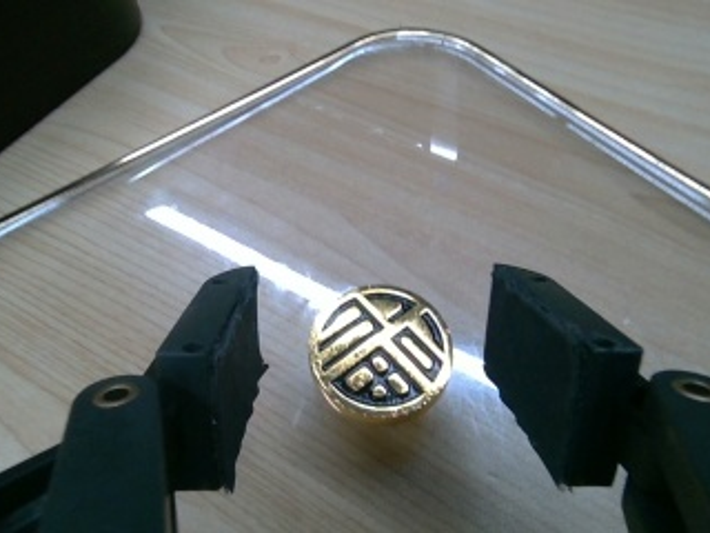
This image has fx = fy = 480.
Estimate the camera's range to the round gold knob at column 382, row 354. Answer in centimetres. Leave out the unit.
Answer: 10.9
Depth of the spot at pixel column 156, row 225 from the viewer? Answer in centimetres. Leave out the unit.
Answer: 16.5
How much distance lies between the round gold knob at column 382, row 354 and the spot at pixel column 391, row 87, point to point? Answer in centimetres. Leave out the unit.
Answer: 13.3
how far the spot at pixel column 41, row 127 from the spot at pixel column 7, row 289
Answer in centimetres. Leave out the unit.
Answer: 7.9
From where this photo was taken, how far away is the spot at pixel column 41, row 127? Answer in centimetres. Leave out the unit.
Answer: 19.2
camera to the spot at pixel column 287, row 469 distance pls
Answer in centimetres. Leave out the unit.
Answer: 12.2
